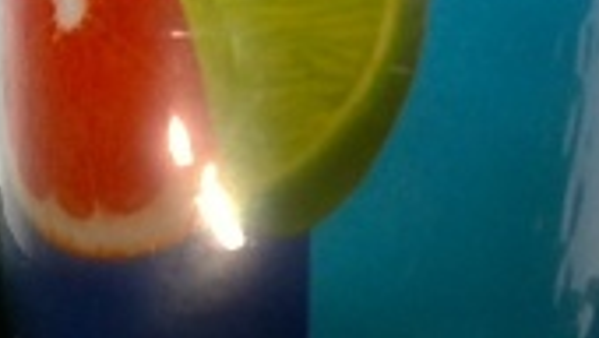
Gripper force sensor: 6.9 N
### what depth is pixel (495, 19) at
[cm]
5.2

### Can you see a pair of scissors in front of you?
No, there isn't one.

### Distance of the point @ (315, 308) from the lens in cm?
5.2

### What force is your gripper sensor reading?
6.9 N

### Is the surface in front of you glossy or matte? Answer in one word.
Glossy

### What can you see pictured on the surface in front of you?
A red citrus slice and a green citrus wedge.

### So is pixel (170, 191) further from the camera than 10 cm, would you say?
No

